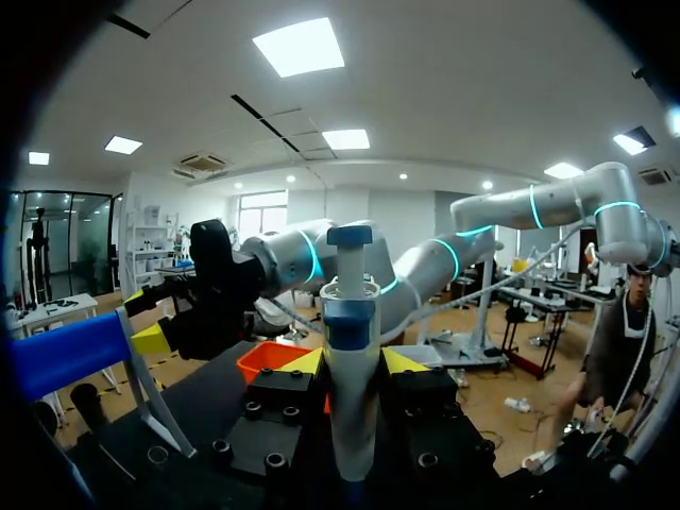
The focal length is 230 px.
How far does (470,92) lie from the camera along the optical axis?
1.46 metres

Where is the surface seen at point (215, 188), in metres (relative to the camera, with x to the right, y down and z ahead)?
(-3.405, -1.940, 4.691)

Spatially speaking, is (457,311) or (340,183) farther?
(340,183)

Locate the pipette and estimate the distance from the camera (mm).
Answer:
(351, 319), 90 mm

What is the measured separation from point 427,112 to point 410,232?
3375mm

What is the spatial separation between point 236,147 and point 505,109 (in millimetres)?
3657

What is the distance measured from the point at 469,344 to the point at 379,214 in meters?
3.80

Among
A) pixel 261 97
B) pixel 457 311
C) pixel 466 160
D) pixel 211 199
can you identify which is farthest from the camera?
pixel 211 199

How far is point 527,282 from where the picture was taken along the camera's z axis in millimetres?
3533

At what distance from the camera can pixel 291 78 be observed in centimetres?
146.4

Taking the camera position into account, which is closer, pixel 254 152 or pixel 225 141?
pixel 225 141

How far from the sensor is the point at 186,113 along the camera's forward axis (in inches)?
62.64

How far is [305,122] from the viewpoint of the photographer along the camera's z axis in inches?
93.09

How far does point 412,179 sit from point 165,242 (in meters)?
5.43

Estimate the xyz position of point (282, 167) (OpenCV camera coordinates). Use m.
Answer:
(-1.277, -1.832, 3.780)

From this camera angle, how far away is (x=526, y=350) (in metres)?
2.01

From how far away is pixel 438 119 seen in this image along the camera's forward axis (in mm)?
2095

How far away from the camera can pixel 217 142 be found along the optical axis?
254.9 centimetres
